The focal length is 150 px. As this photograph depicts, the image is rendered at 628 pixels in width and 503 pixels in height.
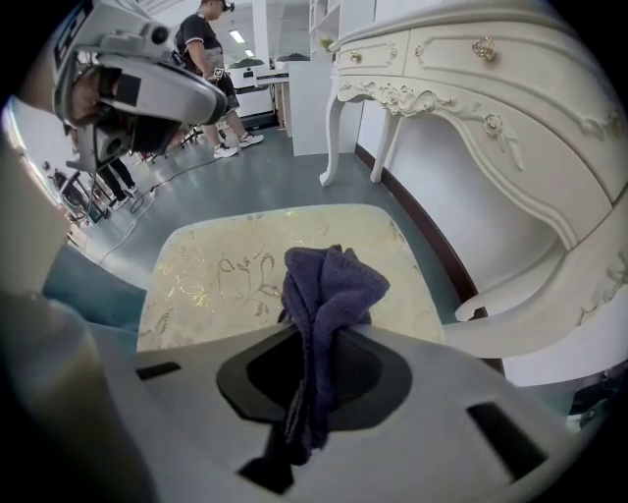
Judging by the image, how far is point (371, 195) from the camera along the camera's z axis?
897 mm

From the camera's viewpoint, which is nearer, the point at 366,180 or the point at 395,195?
the point at 395,195

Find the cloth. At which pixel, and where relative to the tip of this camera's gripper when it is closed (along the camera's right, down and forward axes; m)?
(329,286), offset (0.016, -0.025, -0.005)

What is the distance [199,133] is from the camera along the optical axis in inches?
76.36

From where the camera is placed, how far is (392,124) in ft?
2.057

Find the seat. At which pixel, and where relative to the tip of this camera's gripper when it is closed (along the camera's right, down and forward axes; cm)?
[227,271], offset (-8.2, -2.8, 2.7)

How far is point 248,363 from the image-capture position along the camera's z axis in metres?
0.050

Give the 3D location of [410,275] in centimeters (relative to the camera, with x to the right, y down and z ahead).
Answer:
(9.8, 3.0, 13.6)

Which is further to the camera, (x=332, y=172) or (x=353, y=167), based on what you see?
(x=353, y=167)

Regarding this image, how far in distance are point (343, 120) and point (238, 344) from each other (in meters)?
1.491

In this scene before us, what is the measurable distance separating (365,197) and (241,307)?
3.062ft

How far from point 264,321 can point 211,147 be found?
243.7 cm

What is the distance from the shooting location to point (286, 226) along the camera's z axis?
0.551ft

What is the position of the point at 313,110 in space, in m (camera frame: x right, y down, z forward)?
(-0.017, -1.062, 0.910)

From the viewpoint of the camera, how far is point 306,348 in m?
0.086

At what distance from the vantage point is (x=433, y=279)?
579mm

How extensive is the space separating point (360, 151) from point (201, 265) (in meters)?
1.442

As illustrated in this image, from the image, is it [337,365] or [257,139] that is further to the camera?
[257,139]

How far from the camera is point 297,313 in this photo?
9.4 cm
